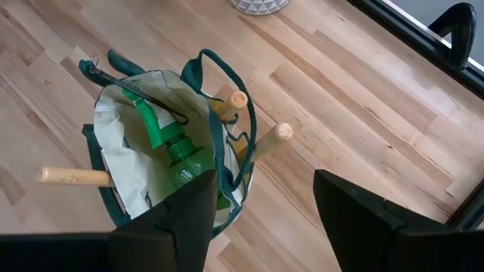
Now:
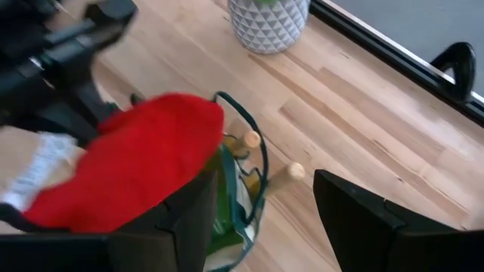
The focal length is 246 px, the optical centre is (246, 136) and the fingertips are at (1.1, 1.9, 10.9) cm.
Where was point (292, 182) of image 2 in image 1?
[279, 143]
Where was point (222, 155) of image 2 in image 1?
[208, 117]
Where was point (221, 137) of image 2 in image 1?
[206, 99]
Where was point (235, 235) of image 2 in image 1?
[223, 198]
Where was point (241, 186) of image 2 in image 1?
[229, 151]
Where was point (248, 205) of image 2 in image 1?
[236, 170]
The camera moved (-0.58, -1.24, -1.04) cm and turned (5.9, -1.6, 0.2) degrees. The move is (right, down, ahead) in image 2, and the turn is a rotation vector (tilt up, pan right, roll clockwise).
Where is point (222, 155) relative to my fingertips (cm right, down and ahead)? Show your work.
Same point in image 1: (208, 117)
Lens distortion: small
With the camera's turn undone = (208, 117) rotated by (-5.9, 1.6, -0.2) degrees = (215, 143)
Disparity in y = 143 - 155 = -12 px
Pixels from centre = 143 - 136 = 7 px
Depth = (focal length * move down - pixels from centre * move ahead) / disparity = (246 * (-1.24) - 7 * (-1.04)) / (-12) = (-305.04 - (-7.28)) / (-12) = -297.76 / (-12) = 24.8 cm
Right of the camera = (x - centre x) * depth / focal length = (222 - 246) * 24.8 / 246 = -2.4 cm
Down from the camera = (y - centre y) * depth / focal length = (155 - 136) * 24.8 / 246 = 1.9 cm
Offset = (right, down, depth) - fingertips = (-2.4, 1.9, 24.8) - (1.1, 1.9, 10.9) = (-3.5, 0.0, 13.9) cm
Between the fingers? no
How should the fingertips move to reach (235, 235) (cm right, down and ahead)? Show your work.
Same point in image 1: (223, 198)
Lens distortion: small
With the camera's turn undone = (223, 198) rotated by (-5.9, 1.6, -0.2) degrees = (230, 226)
Disparity in y = 226 - 235 = -9 px, too small to triangulate
Depth: about 24.3 cm
Right of the camera = (x - centre x) * depth / focal length = (235 - 246) * 24.3 / 246 = -1.1 cm
Down from the camera = (y - centre y) * depth / focal length = (235 - 136) * 24.3 / 246 = 9.8 cm
Offset = (right, down, depth) - fingertips = (-1.1, 9.8, 24.3) - (1.1, 1.9, 10.9) = (-2.2, 7.9, 13.4) cm
Between the fingers? no
